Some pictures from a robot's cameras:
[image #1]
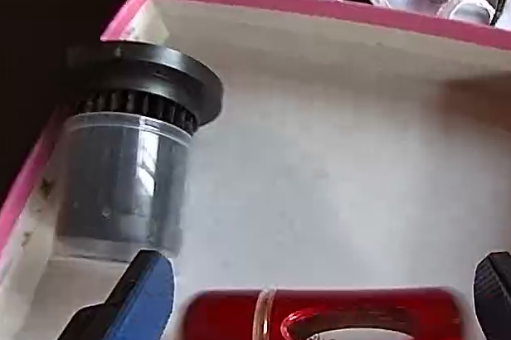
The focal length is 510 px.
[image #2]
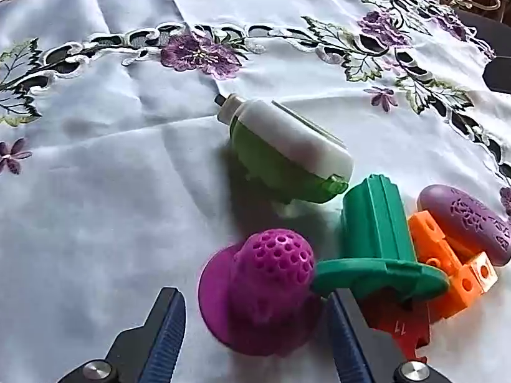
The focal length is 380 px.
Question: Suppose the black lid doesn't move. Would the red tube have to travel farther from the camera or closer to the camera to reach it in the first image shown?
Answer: Farther

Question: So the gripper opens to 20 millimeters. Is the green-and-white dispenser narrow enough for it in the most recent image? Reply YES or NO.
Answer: NO

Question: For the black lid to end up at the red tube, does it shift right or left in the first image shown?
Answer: Right

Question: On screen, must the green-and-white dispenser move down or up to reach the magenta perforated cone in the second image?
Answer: Down

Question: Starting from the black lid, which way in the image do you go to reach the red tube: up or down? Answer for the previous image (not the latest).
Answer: Down

